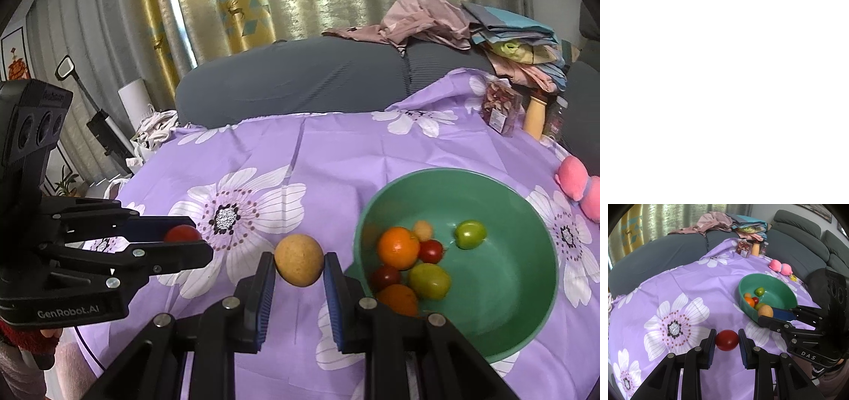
What's the camera's distance to the surface at (686,261) (mm)? A rough figure will do. Reply in plain English.
The image puts the surface at (686,261) at a depth of 487 millimeters.
What's the camera's distance to the purple flowered cloth at (692,288) (mm)? A rough figure will do. Reply in plain English.
The image puts the purple flowered cloth at (692,288) at a depth of 337 millimeters.
What's the camera's distance to the surface at (719,298) (mm)? A rough figure will do. Reply in plain English.
The image puts the surface at (719,298) at a depth of 286 millimeters.
What's the camera's distance to the surface at (751,377) (mm)? A rough figure will do. Reply in plain English.
The image puts the surface at (751,377) at a depth of 160 millimeters.
What's the camera's distance to the red fruit at (726,340) (mm)? A rough figure will do. Reply in plain English.
The image puts the red fruit at (726,340) at a depth of 101 millimeters.
